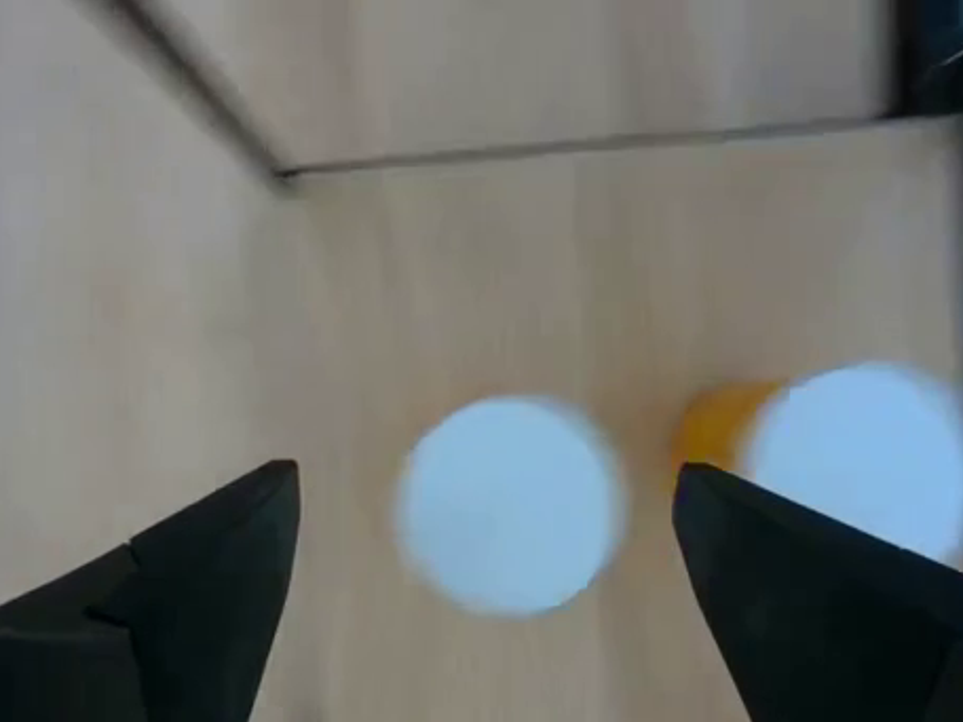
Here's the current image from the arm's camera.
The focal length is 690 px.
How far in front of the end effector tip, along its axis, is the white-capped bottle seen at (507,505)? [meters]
0.029 metres

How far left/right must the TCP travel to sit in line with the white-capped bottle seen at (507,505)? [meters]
Right: 0.007 metres

